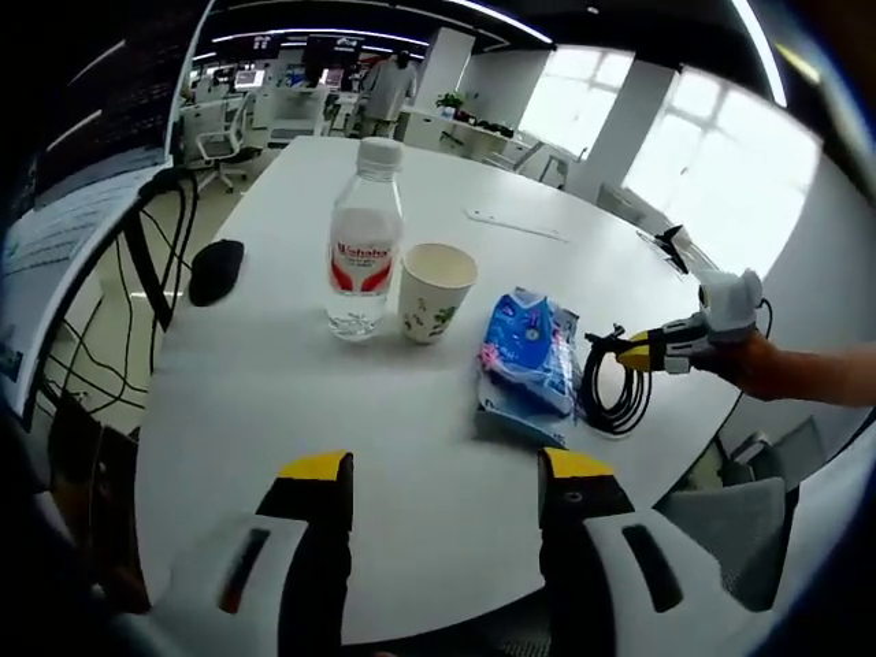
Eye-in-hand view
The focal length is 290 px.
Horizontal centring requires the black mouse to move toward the right.
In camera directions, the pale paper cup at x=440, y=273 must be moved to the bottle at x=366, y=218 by 4.8 centimeters to the left, 2.0 centimeters up and 10.3 centimeters back.
